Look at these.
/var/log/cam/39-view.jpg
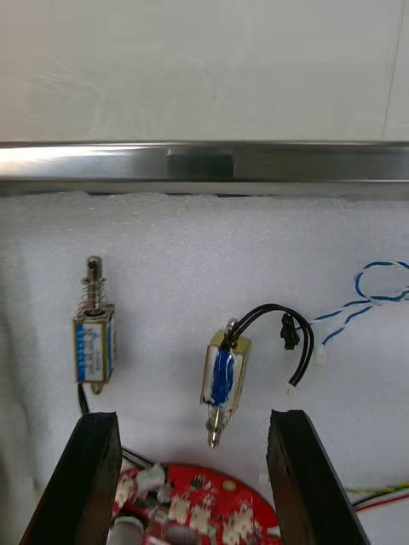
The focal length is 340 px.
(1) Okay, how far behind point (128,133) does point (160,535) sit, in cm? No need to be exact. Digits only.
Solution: 4
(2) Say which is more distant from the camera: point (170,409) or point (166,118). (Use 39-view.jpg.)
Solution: point (170,409)
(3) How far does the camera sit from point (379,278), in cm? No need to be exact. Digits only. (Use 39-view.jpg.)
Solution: 14
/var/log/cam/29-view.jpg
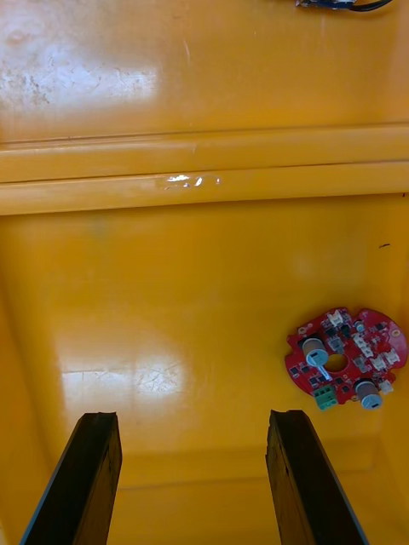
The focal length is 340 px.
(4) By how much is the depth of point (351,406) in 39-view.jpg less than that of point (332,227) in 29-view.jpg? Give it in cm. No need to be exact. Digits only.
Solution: 8
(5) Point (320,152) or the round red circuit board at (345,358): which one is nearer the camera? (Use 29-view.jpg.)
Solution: point (320,152)
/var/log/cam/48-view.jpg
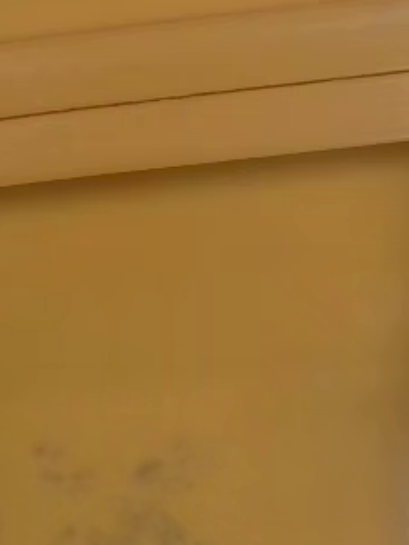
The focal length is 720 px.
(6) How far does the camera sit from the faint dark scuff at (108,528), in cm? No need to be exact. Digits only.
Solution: 26
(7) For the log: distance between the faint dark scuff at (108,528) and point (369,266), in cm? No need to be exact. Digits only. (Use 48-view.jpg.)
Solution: 13
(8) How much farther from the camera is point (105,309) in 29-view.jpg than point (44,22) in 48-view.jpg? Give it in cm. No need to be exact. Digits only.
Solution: 4
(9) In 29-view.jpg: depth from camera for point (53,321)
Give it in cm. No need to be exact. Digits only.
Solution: 25
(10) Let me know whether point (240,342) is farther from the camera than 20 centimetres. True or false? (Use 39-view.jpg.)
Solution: false
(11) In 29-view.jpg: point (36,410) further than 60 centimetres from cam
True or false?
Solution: false
